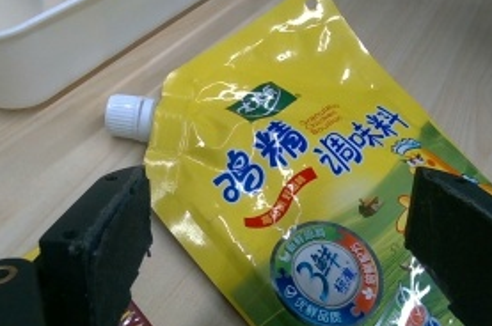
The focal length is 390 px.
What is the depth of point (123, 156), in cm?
18.2
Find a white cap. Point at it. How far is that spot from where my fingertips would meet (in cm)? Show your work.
Where the fingertips would meet: at (278, 192), depth ≈ 11.4 cm
White cap: at (128, 116), depth ≈ 17.4 cm
Ahead = object depth − fingertip depth = 17.4 − 11.4 = 6.0 cm
Right of the fingertips ≈ -6.2 cm
Down from the fingertips ≈ -3.0 cm
Straight-line distance = √(ahead² + right² + down²) = √(6.0² + (-6.2)² + (-3.0)²) = 9.1 cm
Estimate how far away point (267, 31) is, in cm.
21.5
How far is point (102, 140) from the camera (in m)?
0.185
